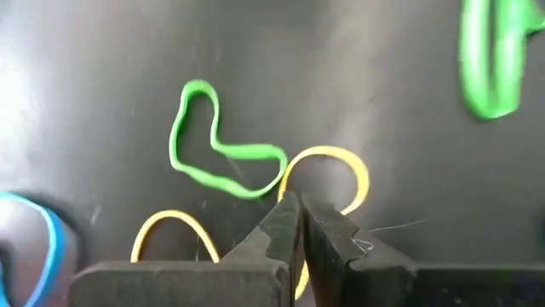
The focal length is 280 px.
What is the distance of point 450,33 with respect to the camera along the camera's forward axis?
5.62 inches

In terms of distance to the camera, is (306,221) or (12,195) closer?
(306,221)

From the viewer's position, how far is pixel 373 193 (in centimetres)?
13.4

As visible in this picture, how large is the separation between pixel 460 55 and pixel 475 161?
5.5cm

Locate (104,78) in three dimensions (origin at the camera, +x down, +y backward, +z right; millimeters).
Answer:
(-42, -146, -91)

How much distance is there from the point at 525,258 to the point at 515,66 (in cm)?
9.4

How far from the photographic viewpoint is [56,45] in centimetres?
14.9

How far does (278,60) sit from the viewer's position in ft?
0.47

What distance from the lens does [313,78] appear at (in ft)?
0.47

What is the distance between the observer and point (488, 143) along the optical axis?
0.443 ft

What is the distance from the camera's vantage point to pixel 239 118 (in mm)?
141

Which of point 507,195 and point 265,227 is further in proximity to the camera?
point 507,195

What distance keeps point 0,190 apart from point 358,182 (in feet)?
0.59

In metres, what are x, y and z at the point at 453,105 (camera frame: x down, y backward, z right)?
(-0.026, -0.138, 0.090)

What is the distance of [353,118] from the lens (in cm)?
13.9

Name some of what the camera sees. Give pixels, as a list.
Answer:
- yellow band [328,174]

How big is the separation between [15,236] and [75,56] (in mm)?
97
